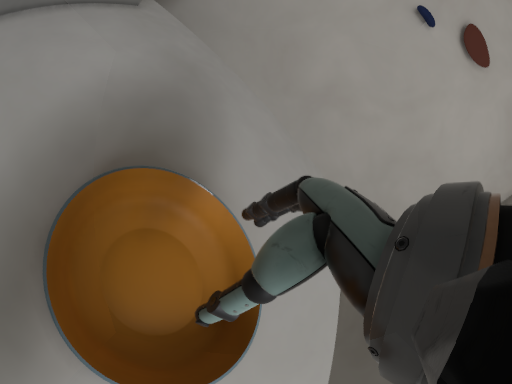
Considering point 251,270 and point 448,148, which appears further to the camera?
point 448,148

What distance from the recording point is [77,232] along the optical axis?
117 mm

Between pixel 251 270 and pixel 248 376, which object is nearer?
pixel 251 270

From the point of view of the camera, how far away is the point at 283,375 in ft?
0.659

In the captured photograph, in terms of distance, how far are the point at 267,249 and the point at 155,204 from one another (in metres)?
0.149

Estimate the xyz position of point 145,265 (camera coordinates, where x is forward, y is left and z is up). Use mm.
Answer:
(162, 101, -67)

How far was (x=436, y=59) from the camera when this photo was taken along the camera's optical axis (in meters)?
0.521

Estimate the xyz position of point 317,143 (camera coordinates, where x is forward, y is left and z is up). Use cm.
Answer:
(94.8, -29.5, 23.3)

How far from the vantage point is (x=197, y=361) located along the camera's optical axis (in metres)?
0.132

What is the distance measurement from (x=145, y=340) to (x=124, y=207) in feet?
0.393

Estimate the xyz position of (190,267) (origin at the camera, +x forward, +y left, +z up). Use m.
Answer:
(0.195, 0.067, -0.077)

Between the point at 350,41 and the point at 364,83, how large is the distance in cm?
19.3

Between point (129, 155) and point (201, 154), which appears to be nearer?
point (129, 155)

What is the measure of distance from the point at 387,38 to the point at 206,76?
0.772 meters

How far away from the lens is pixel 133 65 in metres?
0.263

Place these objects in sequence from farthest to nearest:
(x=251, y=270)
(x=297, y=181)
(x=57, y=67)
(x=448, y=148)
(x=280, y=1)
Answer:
(x=448, y=148) → (x=280, y=1) → (x=57, y=67) → (x=297, y=181) → (x=251, y=270)

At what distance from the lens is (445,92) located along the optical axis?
58.1 cm

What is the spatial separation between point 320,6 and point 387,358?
1.004 metres

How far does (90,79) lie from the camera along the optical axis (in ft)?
0.630

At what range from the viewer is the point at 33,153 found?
4.54 inches

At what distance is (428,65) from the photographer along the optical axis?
0.555m

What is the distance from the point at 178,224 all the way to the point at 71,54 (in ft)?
1.029

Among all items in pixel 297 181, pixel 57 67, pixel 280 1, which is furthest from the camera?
pixel 280 1
